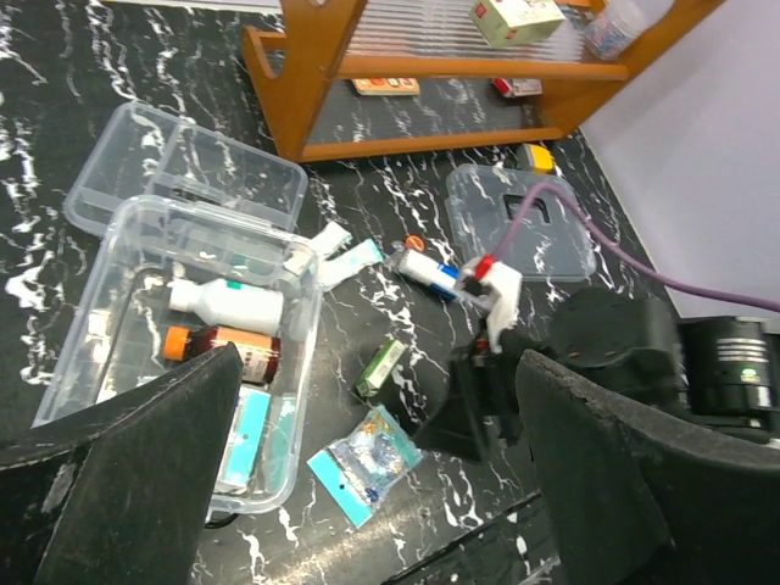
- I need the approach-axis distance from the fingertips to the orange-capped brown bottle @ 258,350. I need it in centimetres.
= 15.6
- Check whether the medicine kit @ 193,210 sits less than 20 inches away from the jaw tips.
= Yes
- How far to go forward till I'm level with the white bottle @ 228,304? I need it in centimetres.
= 19.3
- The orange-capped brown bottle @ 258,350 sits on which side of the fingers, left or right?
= left
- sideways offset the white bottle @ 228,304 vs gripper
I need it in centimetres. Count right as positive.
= -13.9
